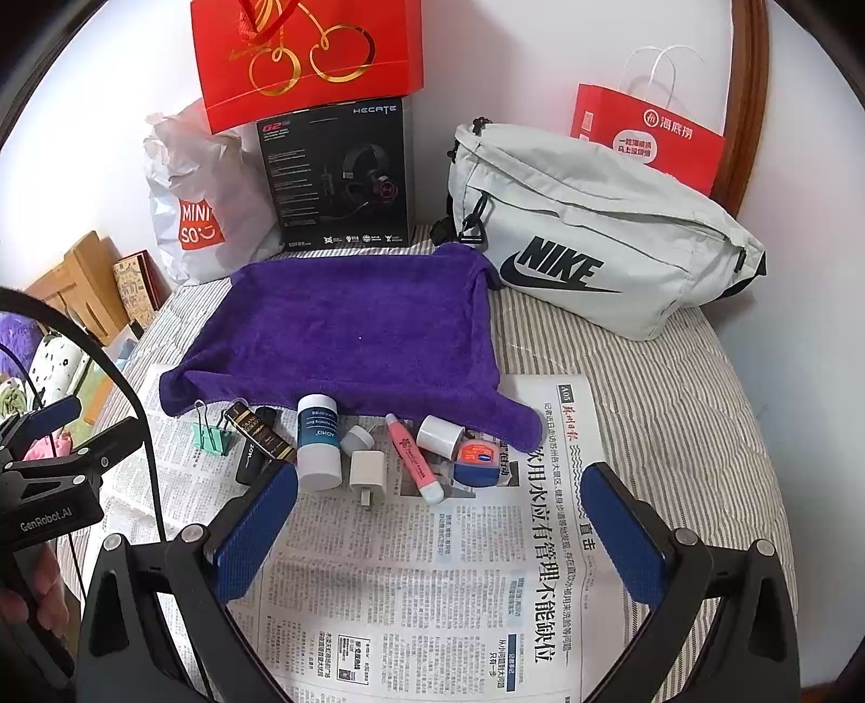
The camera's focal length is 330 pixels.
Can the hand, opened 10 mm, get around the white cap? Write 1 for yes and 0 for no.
0
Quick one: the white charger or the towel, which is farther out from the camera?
towel
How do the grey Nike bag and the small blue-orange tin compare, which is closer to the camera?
small blue-orange tin
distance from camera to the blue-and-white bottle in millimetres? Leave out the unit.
241
